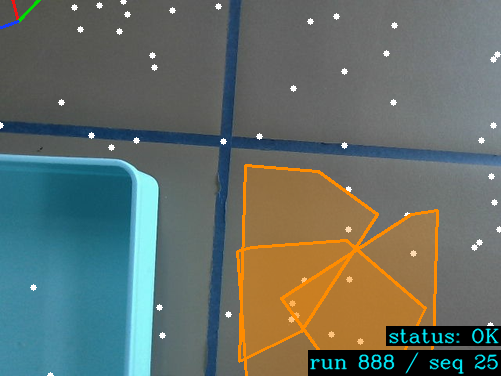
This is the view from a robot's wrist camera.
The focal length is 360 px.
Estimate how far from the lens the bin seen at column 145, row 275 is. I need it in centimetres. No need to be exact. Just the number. 29
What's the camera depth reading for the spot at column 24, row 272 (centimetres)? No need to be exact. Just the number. 31
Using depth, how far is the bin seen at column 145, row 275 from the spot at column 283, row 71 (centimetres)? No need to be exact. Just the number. 21
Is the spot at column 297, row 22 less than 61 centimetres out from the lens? yes
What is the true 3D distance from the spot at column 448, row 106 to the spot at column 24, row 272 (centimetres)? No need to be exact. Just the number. 41
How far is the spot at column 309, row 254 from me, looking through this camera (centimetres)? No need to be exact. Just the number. 33
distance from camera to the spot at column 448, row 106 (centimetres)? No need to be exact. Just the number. 33
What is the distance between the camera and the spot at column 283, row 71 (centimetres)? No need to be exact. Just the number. 33
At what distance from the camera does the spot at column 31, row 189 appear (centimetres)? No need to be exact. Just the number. 31
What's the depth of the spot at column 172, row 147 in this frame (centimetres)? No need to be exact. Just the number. 32
